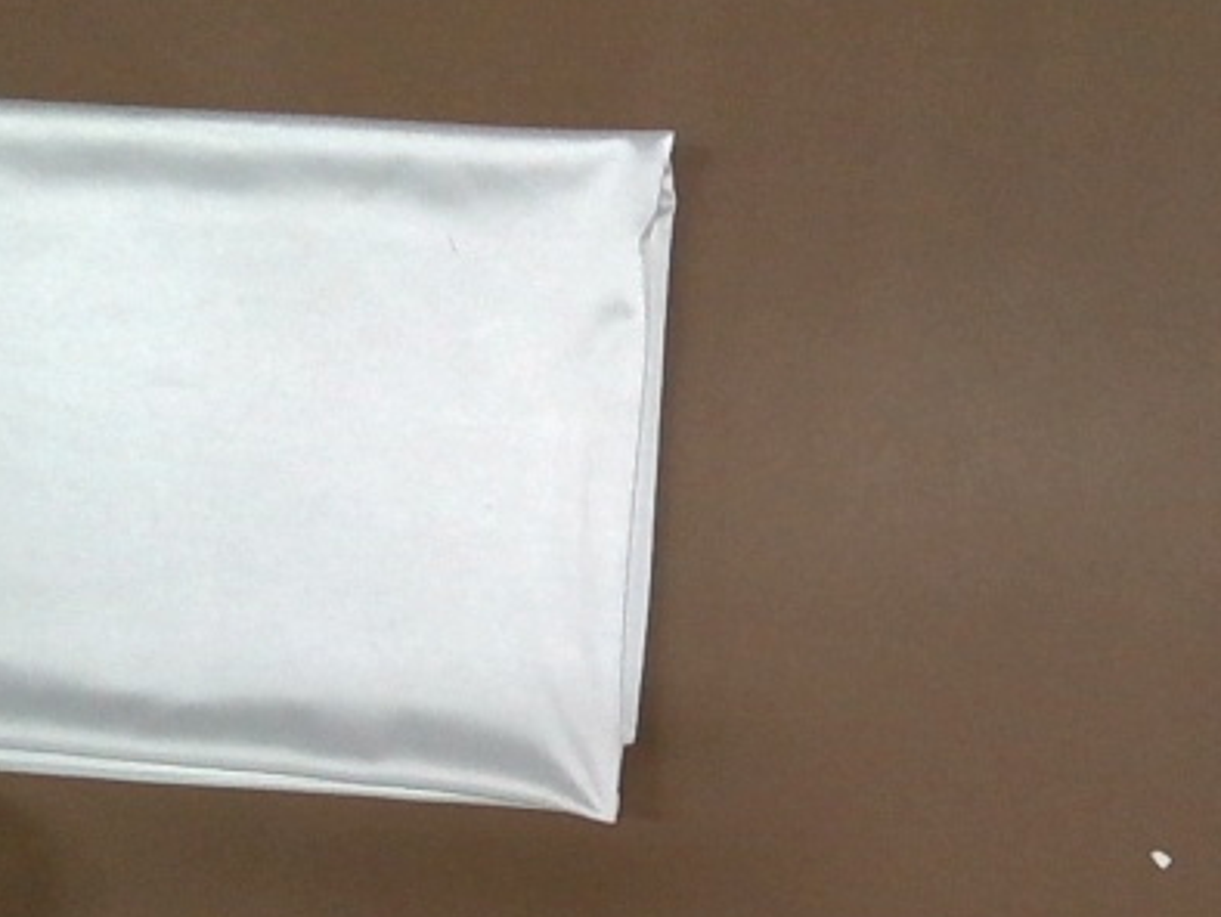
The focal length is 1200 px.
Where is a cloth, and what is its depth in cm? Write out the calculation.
Position in the image: (184, 447)
Edges: (171, 778), (206, 116)
Span in pixels = √((206 − 171)² + (778 − 116)²) = 663 px
Real span ≈ 34.4 cm
Depth = focal length × real span / span in pixels = 1200 × 34.4 / 663 = 62.3 cm
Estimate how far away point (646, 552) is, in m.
0.61
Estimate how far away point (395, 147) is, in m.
0.61
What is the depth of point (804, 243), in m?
0.61
